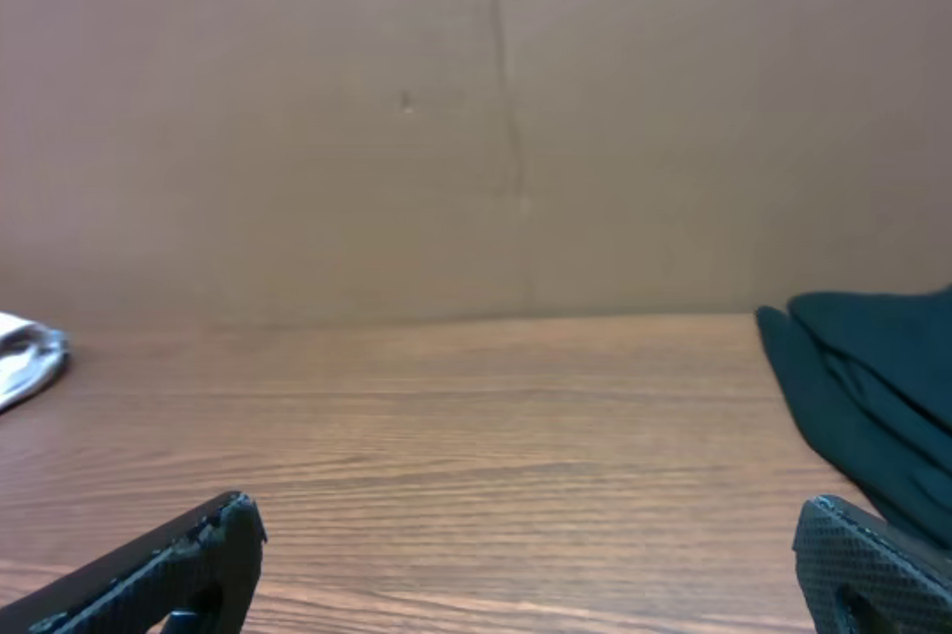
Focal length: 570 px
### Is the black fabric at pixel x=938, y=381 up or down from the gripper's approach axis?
down

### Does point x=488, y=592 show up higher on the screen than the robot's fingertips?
no

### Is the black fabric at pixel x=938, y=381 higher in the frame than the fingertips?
yes

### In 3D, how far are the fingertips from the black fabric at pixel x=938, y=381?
17.3 inches

